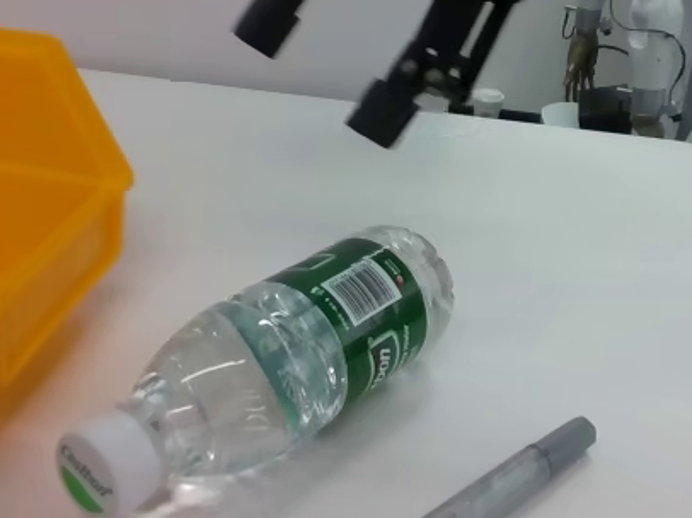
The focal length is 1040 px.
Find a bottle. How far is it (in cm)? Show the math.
Position in the image: (246, 384)
Opposite edges: (215, 306), (295, 444)
Apparent size = √((295 − 215)² + (444 − 306)²) = 160 px
Actual size ≈ 5.6 cm
Depth = focal length × actual size ÷ apparent size = 1040 × 5.6 ÷ 160 = 36.4 cm
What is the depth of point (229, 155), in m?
0.66
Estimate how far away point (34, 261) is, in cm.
38.4
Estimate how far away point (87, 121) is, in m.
0.45
